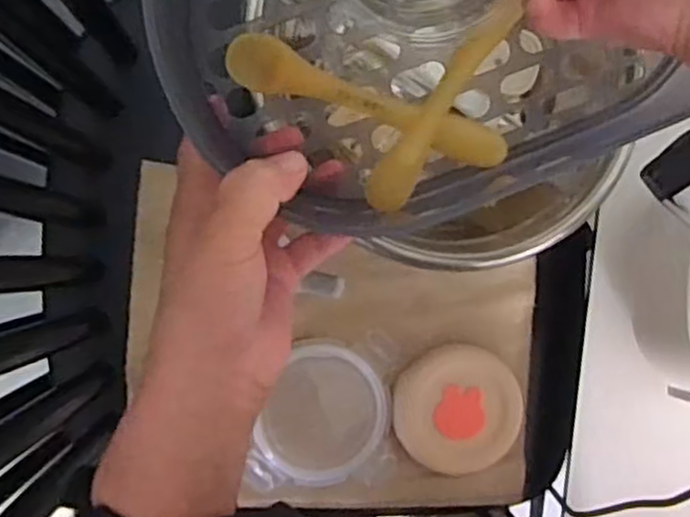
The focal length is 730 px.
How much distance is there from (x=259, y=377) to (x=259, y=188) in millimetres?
79

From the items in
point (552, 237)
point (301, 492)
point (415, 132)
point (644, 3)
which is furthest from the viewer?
point (301, 492)

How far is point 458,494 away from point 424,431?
6.3 centimetres

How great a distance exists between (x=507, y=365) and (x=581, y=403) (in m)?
0.066

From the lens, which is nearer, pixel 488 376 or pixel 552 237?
pixel 552 237

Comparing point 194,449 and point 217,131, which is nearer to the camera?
point 194,449

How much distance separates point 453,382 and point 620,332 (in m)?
0.134

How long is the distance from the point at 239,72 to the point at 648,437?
15.79 inches

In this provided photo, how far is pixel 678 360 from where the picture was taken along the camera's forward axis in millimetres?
518

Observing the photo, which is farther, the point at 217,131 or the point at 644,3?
the point at 217,131

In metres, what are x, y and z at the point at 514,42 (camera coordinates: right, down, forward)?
(0.084, -0.107, 0.357)

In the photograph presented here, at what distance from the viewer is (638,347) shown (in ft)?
1.752

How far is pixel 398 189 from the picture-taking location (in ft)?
1.135

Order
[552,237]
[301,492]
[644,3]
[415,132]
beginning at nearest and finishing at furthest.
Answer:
[644,3] → [415,132] → [552,237] → [301,492]

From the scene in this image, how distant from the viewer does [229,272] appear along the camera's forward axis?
279mm

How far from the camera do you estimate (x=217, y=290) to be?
0.915 ft

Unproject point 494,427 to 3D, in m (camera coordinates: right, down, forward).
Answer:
(0.117, 0.132, 0.555)

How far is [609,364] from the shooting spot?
54.5 cm

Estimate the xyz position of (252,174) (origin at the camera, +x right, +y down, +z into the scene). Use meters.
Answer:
(-0.034, -0.032, 0.278)

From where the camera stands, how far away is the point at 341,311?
57.0cm

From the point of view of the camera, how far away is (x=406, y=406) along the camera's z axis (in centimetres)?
55.8

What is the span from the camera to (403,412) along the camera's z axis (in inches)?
22.02
